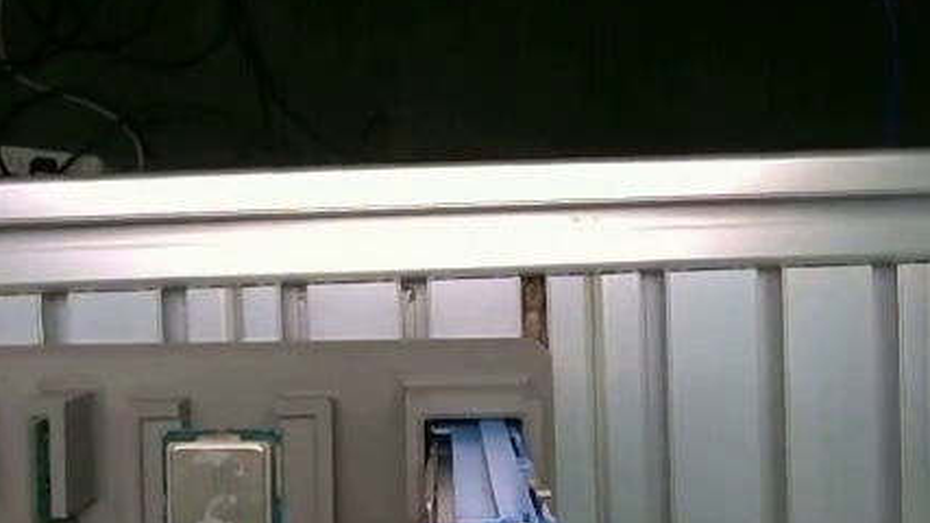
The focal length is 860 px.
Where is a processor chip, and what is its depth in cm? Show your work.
Location: (221, 473)
Edges: (166, 489), (277, 489)
Apparent span = 277 - 166 = 111 px
True span ≈ 3.5 cm
Depth = focal length × true span / apparent span = 860 × 3.5 / 111 = 27.1 cm
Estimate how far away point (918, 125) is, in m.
1.132
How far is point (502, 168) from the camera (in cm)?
28.8
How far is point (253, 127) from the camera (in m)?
1.111
